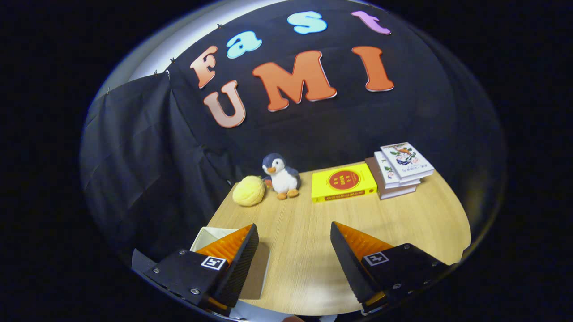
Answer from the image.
How wide should I open the fingers to get around the plush penguin @ (x=281, y=175)?

123 mm

For this image, determine the depth of the plush penguin @ (x=281, y=175).

654 mm

What's the distance from my viewpoint to the white storage box @ (x=210, y=235)?

400 mm

